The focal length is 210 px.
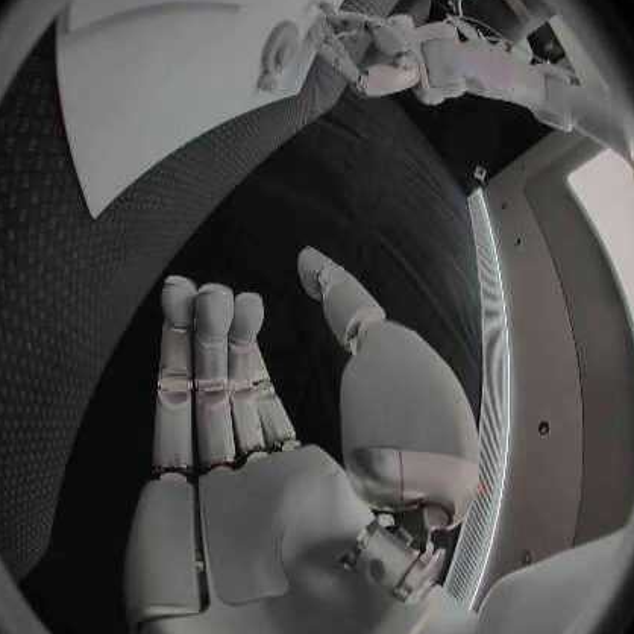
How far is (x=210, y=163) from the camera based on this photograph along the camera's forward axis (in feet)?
0.720

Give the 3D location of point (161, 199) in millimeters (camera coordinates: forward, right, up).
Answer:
(169, -166, 106)

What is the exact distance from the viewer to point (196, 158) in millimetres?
187

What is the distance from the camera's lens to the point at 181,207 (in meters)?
0.216

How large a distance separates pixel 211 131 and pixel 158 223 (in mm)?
106

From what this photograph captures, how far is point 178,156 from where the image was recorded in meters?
0.156

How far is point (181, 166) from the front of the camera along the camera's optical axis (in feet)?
0.558

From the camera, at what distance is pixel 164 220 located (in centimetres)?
19.6

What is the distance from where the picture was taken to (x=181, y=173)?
0.582 feet

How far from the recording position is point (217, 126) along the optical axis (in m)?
0.184

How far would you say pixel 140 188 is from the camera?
13.0 cm

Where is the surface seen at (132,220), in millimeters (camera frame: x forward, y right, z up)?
(141, -178, 79)

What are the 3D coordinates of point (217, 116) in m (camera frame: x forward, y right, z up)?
(0.171, -0.106, 0.182)
